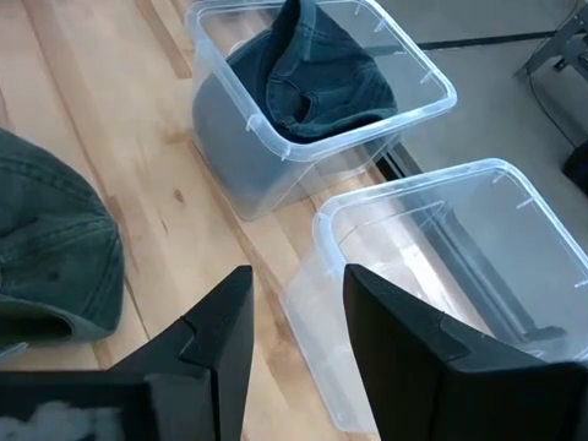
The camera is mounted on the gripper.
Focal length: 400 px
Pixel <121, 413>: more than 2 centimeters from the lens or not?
Yep.
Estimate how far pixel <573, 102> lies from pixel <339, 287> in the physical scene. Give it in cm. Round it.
About 327 centimeters.
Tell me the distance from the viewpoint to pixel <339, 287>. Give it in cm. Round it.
About 27 centimeters.
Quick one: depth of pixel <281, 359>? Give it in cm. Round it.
About 38 centimeters.
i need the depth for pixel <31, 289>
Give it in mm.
About 313 millimeters.
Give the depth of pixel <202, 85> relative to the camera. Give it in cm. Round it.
About 38 centimeters.
